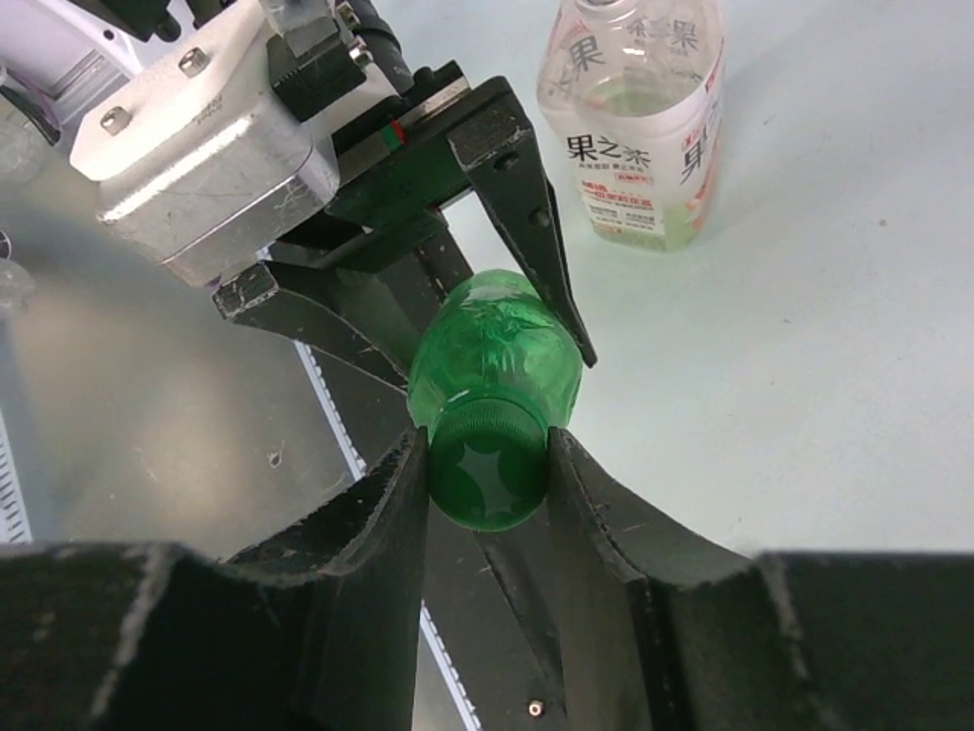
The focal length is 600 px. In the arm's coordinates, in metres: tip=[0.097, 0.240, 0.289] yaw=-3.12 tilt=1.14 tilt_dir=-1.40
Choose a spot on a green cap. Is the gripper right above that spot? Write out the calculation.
Green cap: pixel (489, 450)
Where the gripper would land: (488, 436)
Error right in the image ≈ 0.007 m
Error up in the image ≈ -0.004 m
Image right, in the arm's axes = (cos(yaw), sin(yaw)) = (cos(-3.12), sin(-3.12)) = (-1.000, -0.022)
Image up, in the arm's axes = (-sin(yaw), cos(yaw)) = (0.022, -1.000)
Move = error right × image right + error up × image up = 0.007 × (-1.000, -0.022) + (-0.004) × (0.022, -1.000) = (-0.007, 0.004) m
Goal = tip + move = (0.097, 0.240) + (-0.007, 0.004) = (0.090, 0.244) m
Length of the move = √((-0.007)² + 0.004²) = 0.008 m
Lined up (within 0.02 m)? 0.008 < 0.02, so yes
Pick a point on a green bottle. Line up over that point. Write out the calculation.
Green bottle: pixel (495, 372)
Where the gripper would land: (488, 436)
Error right in the image ≈ -0.005 m
Error up in the image ≈ 0.022 m
Image right, in the arm's axes = (cos(yaw), sin(yaw)) = (cos(-3.12), sin(-3.12)) = (-1.000, -0.022)
Image up, in the arm's axes = (-sin(yaw), cos(yaw)) = (0.022, -1.000)
Move = error right × image right + error up × image up = -0.005 × (-1.000, -0.022) + 0.022 × (0.022, -1.000) = (0.005, -0.022) m
Goal = tip + move = (0.097, 0.240) + (0.005, -0.022) = (0.102, 0.218) m
Length of the move = √(0.005² + (-0.022)²) = 0.023 m
Lined up before moving (within 0.02 m)? 0.023 ≥ 0.02, so no
